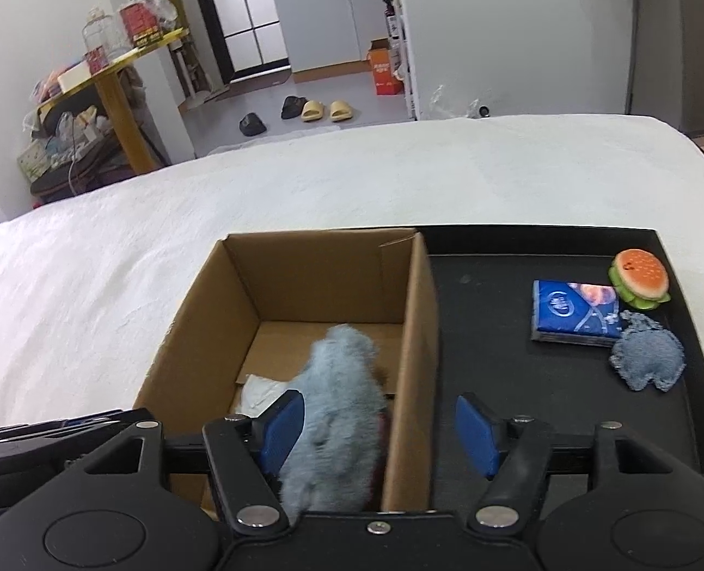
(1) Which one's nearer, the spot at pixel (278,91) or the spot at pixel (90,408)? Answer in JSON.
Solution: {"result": "spot at pixel (90,408)"}
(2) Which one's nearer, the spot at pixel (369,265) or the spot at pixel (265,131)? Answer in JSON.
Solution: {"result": "spot at pixel (369,265)"}
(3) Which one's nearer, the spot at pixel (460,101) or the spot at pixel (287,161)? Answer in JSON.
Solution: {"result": "spot at pixel (287,161)"}
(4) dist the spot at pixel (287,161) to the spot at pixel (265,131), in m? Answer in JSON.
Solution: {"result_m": 1.480}
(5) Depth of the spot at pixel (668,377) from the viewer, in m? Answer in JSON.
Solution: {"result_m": 0.228}
